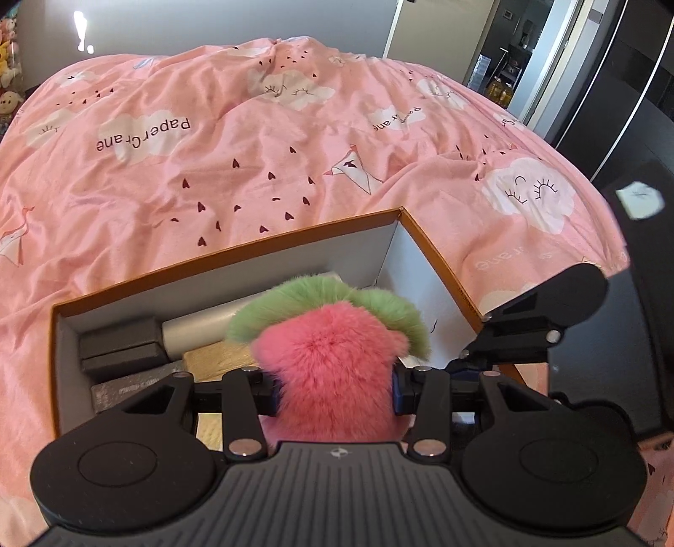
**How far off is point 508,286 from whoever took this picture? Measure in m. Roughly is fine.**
About 0.29 metres.

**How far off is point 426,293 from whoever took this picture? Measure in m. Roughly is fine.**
About 0.26 metres.

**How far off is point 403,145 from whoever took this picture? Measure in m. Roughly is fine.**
About 0.55 metres.

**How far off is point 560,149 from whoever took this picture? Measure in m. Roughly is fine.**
About 1.51 metres.

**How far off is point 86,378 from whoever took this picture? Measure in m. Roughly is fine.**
About 0.18 metres.

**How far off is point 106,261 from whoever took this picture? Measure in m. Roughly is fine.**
About 0.27 metres.

